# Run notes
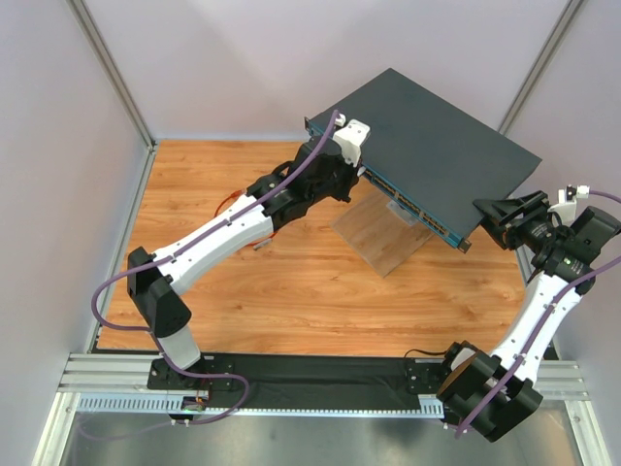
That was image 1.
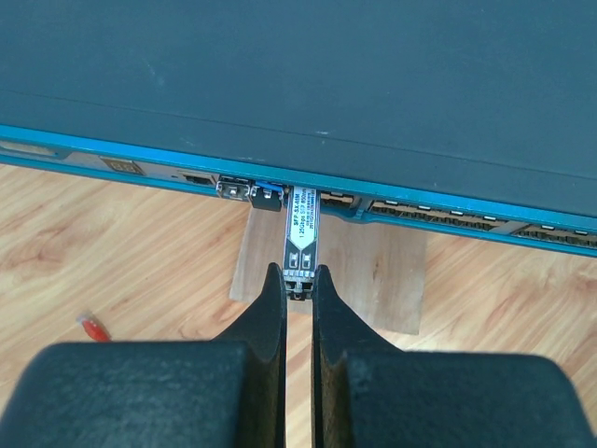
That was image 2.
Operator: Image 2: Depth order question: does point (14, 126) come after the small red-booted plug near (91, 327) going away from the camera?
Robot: No
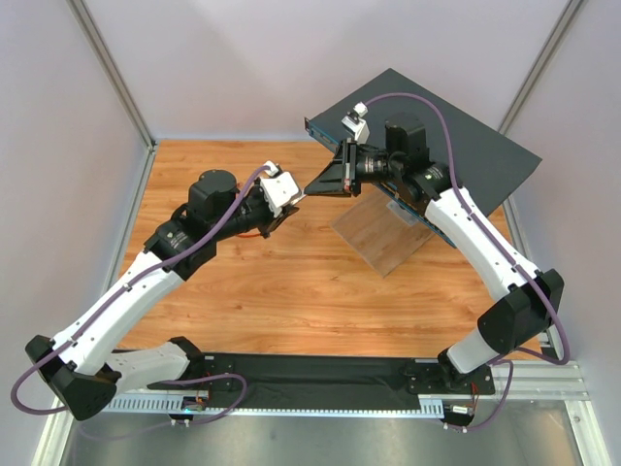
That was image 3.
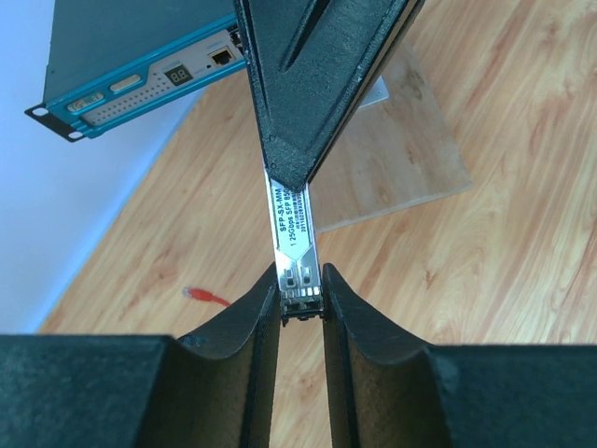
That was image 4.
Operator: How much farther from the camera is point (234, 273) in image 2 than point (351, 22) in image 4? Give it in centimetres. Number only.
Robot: 32.5
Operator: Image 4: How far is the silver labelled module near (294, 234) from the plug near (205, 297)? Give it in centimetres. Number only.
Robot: 42.8
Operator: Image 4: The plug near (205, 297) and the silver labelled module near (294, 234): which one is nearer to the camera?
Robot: silver labelled module
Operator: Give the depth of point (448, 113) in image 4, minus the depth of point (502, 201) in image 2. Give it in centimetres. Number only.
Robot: 37.0
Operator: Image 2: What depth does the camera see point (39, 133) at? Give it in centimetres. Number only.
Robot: 14.6
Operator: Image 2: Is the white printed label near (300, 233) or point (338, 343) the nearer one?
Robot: point (338, 343)
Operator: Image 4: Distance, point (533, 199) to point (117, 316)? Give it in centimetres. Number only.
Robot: 59.6
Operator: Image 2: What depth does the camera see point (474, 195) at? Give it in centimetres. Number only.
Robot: 13.9
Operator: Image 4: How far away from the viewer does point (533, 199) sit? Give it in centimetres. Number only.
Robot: 43.5
